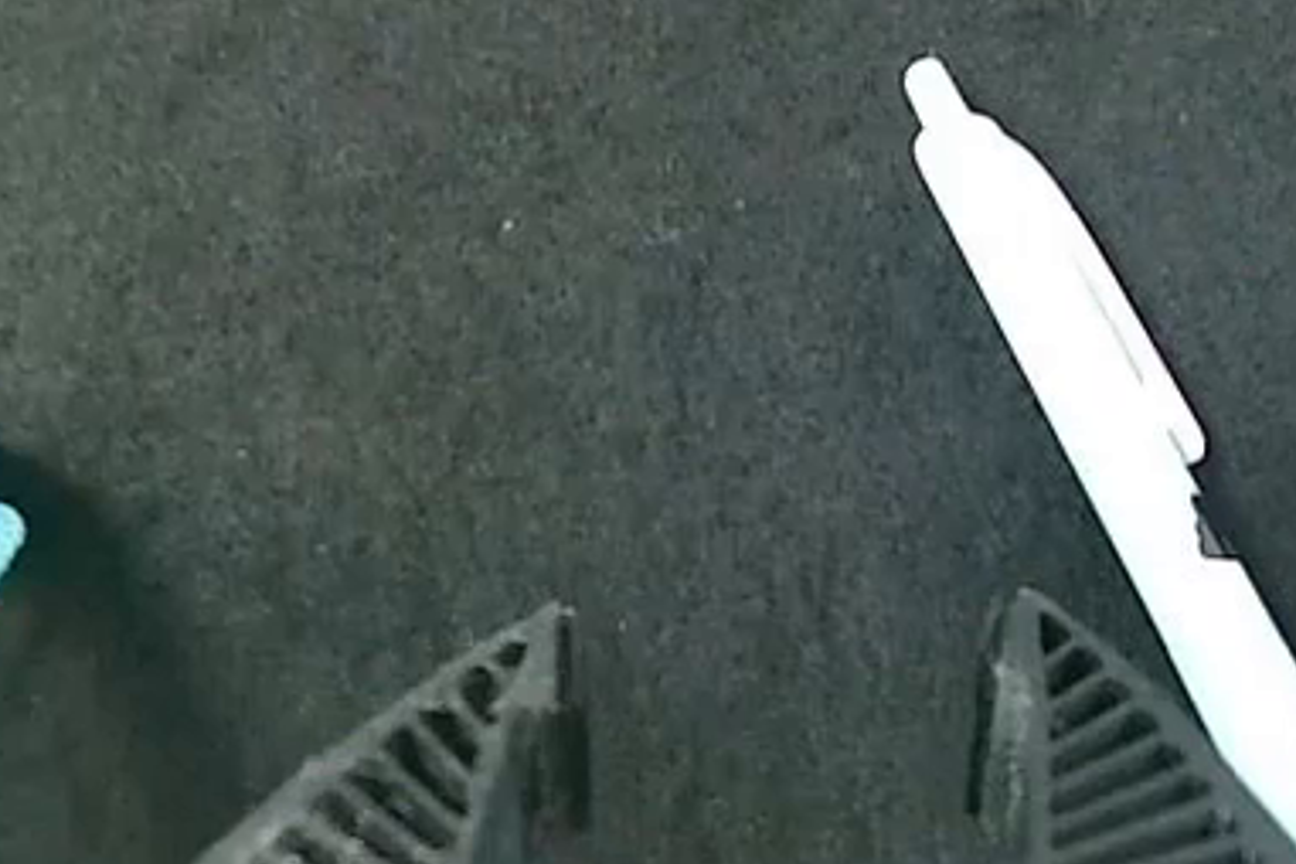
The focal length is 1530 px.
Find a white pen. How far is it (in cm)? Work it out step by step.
Location: (1127, 430)
Edges: (1177, 672), (1271, 623)
Apparent size = sqrt((1271 - 1177)^2 + (672 - 623)^2) = 106 px
Actual size: about 1.2 cm
Depth = focal length * actual size / apparent size = 1530 * 1.2 / 106 = 17.3 cm
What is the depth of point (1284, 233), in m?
0.185
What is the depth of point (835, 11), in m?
0.209
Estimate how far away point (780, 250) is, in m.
0.201
